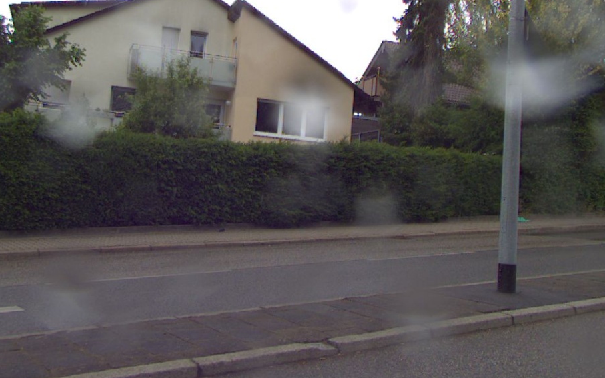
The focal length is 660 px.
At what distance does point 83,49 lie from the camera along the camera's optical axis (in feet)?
86.6

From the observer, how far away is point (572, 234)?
1817 centimetres

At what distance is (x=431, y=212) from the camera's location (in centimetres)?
2158

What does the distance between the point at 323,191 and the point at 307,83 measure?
10.8 metres

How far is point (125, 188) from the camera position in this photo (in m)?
14.7

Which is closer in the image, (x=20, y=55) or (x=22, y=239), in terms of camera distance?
(x=22, y=239)

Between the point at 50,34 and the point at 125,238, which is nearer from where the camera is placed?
the point at 125,238

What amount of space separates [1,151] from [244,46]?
15.9 metres

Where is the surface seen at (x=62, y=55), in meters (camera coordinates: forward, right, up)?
(22.92, -8.77, 4.69)

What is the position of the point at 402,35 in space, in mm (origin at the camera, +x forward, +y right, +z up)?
(32985, 4758, 7256)

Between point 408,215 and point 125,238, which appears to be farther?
point 408,215

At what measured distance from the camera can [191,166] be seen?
1589 centimetres

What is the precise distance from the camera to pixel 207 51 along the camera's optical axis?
93.1ft

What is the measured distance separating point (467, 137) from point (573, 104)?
14.8 feet

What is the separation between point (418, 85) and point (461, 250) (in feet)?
62.0

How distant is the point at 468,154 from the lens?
75.0 feet

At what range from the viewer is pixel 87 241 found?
500 inches

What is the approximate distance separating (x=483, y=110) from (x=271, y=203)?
36.2ft

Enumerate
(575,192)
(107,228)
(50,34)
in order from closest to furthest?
(107,228) → (50,34) → (575,192)

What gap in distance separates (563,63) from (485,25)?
326cm

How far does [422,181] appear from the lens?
2127 cm

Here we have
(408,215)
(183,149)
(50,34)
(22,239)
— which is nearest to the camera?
(22,239)

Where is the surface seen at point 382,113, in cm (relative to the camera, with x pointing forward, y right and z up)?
(3180, 365, 347)
